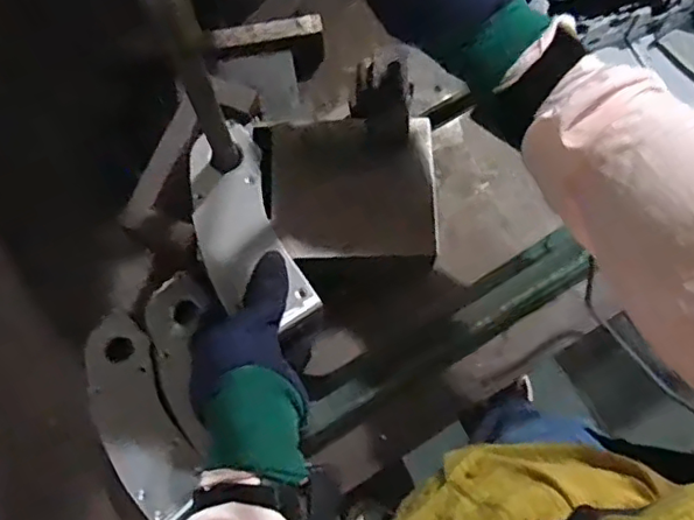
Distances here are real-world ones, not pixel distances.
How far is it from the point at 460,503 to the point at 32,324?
445mm

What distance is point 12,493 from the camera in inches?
22.98

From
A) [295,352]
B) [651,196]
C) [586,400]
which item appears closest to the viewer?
[651,196]

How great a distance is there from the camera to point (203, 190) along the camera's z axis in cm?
51.2

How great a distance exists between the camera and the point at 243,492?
394 mm

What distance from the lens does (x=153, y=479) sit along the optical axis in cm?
54.3

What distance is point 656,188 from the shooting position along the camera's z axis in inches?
13.25

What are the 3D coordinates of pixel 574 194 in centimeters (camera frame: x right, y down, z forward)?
(12.8, -3.7, 37.6)

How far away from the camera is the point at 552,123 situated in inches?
13.95

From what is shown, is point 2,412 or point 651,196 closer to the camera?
point 651,196

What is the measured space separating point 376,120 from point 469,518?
30.0 centimetres

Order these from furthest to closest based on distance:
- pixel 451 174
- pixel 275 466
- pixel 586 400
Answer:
pixel 586 400 > pixel 451 174 > pixel 275 466

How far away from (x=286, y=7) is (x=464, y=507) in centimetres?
47.5

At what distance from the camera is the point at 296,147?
524mm

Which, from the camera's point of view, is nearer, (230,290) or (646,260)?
(646,260)

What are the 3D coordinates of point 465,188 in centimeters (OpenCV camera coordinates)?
(10.8, -6.5, 60.4)

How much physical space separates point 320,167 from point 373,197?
4.9 cm

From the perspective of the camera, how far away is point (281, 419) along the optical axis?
0.43 metres

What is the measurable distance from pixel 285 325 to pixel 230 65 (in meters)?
0.25

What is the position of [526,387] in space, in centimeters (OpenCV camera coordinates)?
(35.1, 25.0, 130.4)

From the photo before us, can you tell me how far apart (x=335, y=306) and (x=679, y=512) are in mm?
339

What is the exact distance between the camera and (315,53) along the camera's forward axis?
1.994 ft
